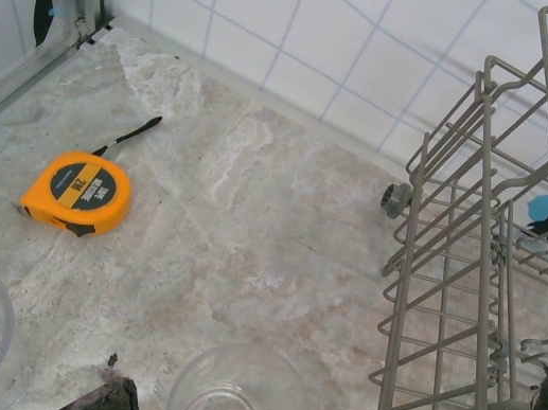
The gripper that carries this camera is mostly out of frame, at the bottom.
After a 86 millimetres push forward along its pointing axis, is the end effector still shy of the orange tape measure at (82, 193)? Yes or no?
Yes
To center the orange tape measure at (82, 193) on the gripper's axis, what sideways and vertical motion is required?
Left 178 millimetres; down 21 millimetres
